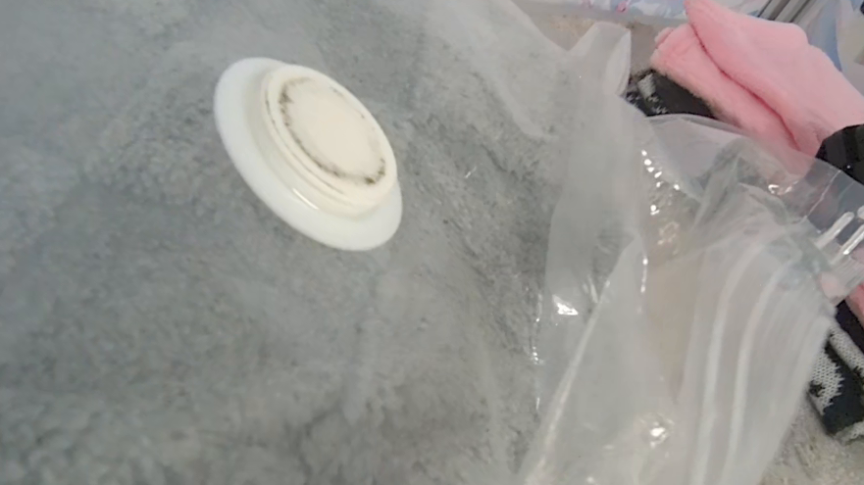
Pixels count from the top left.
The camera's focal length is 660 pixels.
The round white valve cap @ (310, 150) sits 16.9 centimeters from the camera.
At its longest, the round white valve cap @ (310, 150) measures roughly 6.0 centimeters.
